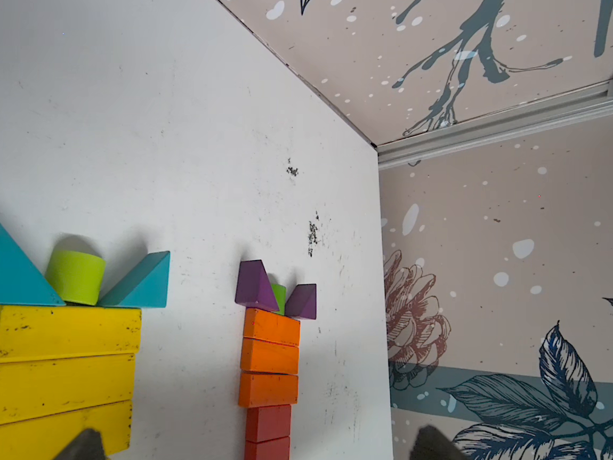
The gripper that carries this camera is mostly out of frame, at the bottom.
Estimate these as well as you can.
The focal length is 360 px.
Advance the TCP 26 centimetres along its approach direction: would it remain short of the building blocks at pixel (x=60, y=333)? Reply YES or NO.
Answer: NO
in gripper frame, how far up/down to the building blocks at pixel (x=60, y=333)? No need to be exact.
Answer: The gripper should go 6 centimetres down.
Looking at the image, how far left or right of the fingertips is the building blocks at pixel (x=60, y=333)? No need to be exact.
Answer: Looks like 12 centimetres to the left.
